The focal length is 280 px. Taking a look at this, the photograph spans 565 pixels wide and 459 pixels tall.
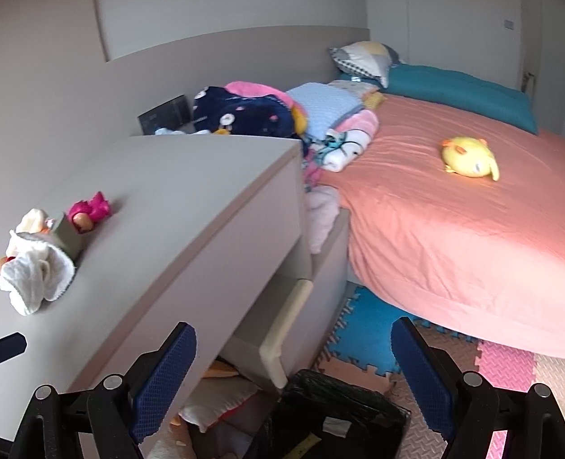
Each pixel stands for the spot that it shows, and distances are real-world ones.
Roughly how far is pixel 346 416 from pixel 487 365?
0.562 m

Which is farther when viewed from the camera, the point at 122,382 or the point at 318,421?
the point at 318,421

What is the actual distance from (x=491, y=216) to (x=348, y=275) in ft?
1.774

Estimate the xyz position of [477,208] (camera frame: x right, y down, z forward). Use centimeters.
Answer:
(56.2, -7.1, 65.5)

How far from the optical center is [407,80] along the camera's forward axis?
147.6 centimetres

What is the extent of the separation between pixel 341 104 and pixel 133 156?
31.23 inches

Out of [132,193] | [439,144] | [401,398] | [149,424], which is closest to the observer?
[149,424]

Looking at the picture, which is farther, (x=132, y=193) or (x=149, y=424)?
(x=132, y=193)

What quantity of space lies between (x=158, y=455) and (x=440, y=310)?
0.973 m

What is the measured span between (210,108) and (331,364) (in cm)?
88.6

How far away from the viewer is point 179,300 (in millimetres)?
255

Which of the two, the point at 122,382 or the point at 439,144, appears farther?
the point at 439,144

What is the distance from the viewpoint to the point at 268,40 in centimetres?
98.8

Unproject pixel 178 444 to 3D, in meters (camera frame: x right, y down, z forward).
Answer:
(-0.300, 0.590, 0.556)

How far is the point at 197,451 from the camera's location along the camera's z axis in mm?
633

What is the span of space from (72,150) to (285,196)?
0.524 meters

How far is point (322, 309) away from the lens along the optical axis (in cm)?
76.0

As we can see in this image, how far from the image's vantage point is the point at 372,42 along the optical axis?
5.241 feet

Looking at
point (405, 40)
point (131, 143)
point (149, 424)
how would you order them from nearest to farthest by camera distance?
point (149, 424), point (131, 143), point (405, 40)

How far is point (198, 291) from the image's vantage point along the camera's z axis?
0.924ft

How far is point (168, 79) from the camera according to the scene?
2.193 feet

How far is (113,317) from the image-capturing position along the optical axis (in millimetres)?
196

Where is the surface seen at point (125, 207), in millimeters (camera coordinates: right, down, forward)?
(-213, -34, 331)
